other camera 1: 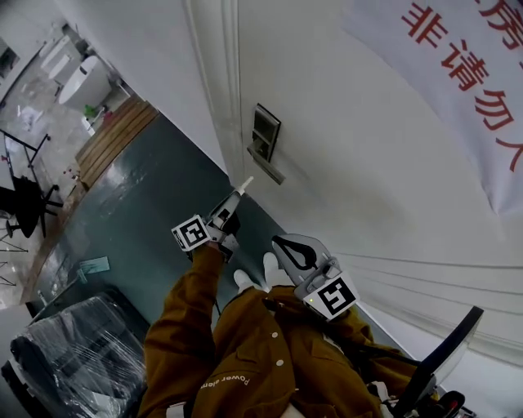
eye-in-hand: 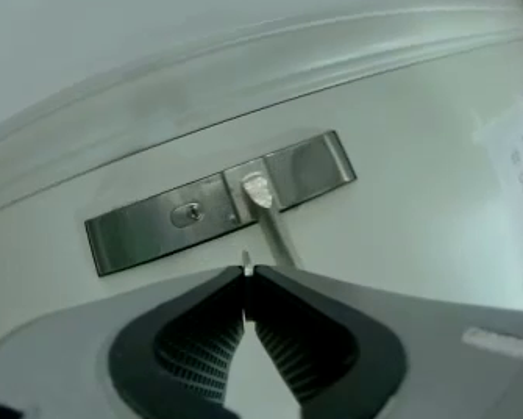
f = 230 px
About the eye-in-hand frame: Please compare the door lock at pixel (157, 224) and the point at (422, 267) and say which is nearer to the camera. The door lock at pixel (157, 224) is closer.
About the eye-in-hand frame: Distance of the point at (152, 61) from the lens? 23.6 cm from the camera.
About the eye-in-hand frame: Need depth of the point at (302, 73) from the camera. Roughly 27.0 cm.
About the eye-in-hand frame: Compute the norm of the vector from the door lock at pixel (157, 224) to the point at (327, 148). They're about 21.2 cm apart.
